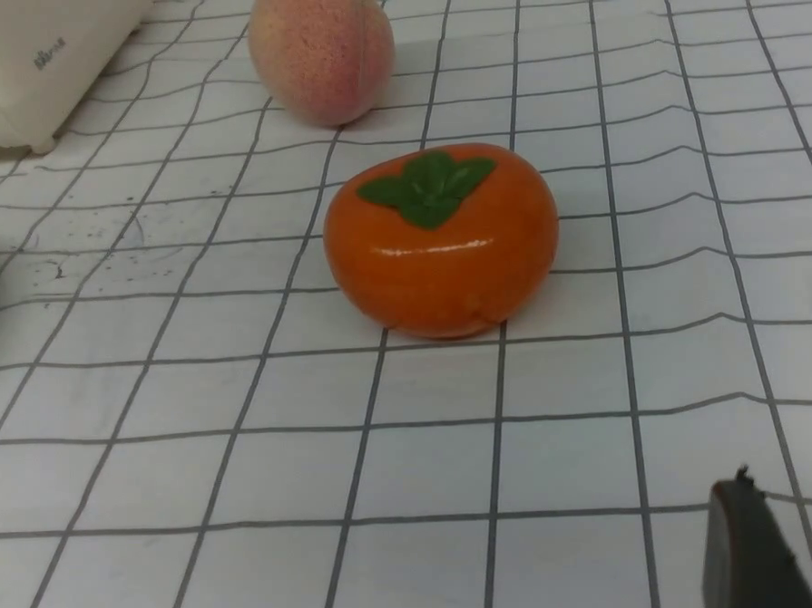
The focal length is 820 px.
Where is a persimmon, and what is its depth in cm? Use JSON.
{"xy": [443, 218], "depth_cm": 28.3}
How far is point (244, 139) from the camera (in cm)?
45.8
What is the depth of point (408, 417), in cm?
29.5
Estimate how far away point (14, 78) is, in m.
0.428
